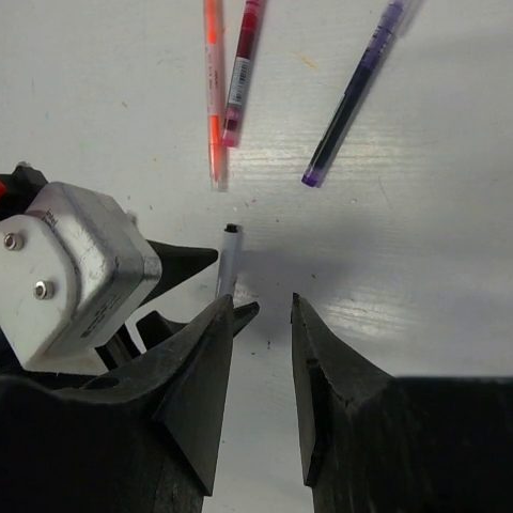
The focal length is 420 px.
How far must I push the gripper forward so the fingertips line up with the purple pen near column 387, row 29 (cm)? 16.5 centimeters
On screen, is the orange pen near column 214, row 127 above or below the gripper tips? above
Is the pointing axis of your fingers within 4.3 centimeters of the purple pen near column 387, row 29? no
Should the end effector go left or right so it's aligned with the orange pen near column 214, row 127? left
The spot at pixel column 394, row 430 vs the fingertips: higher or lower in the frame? lower
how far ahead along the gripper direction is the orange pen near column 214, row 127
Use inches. 6.9 inches
